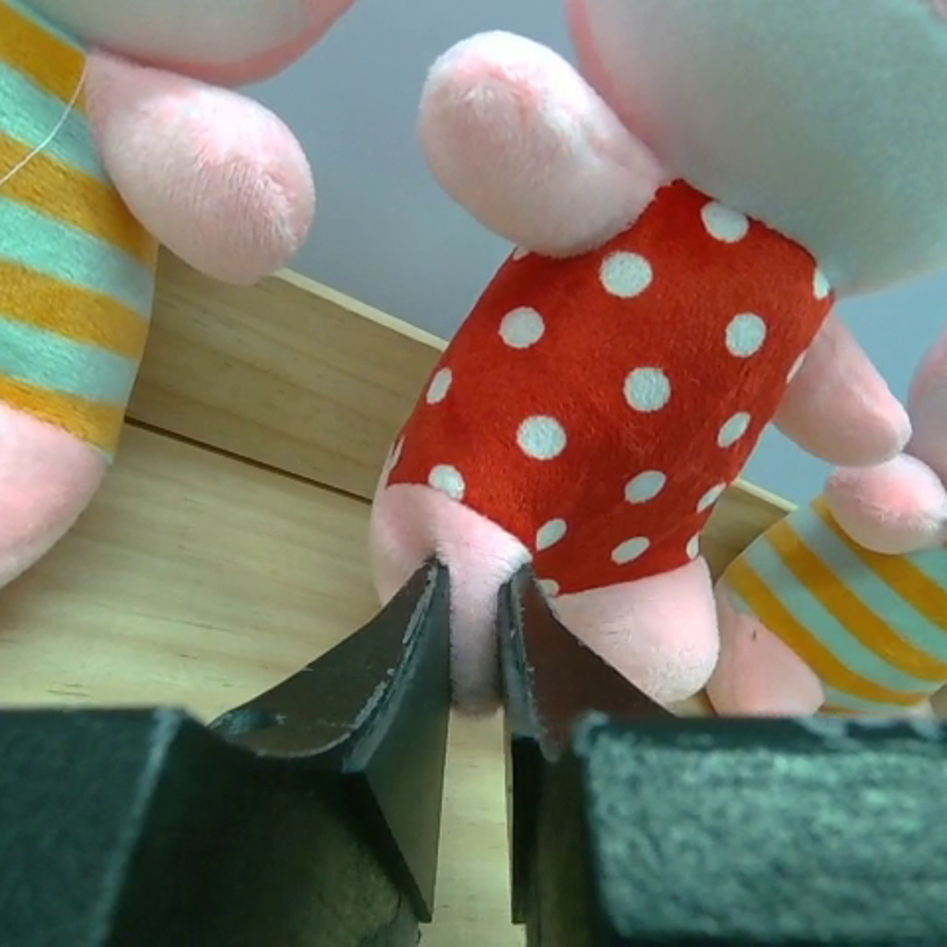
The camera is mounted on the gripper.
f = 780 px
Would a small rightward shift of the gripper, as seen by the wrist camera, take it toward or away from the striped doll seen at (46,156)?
away from
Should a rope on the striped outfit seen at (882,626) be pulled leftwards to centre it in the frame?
yes
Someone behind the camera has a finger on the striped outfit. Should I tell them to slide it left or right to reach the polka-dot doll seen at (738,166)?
left
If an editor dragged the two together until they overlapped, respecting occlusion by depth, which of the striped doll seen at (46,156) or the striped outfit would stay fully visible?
the striped doll
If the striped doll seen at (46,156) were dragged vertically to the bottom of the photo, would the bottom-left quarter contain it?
yes
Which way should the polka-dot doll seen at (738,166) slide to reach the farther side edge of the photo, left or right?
left
